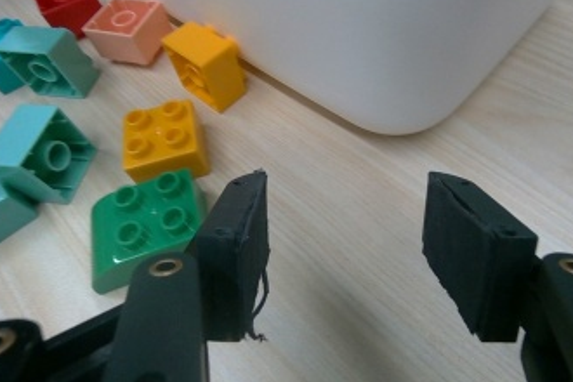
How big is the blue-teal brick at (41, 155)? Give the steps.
Real span ≈ 3.5 cm
Edges: (16, 188), (70, 120)
Span in the image = √((70 − 16)² + (188 − 120)²) = 87 px
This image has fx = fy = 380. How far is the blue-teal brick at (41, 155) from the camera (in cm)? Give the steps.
Distance from the camera = focal length × real span ÷ span in the image = 380 × 3.5 ÷ 87 = 15.3 cm
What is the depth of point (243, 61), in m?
0.21
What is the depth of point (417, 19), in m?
0.11
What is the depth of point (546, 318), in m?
0.06
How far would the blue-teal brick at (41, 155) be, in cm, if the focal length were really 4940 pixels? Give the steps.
Distance from the camera = focal length × real span ÷ span in the image = 4940 × 3.5 ÷ 87 = 198.7 cm
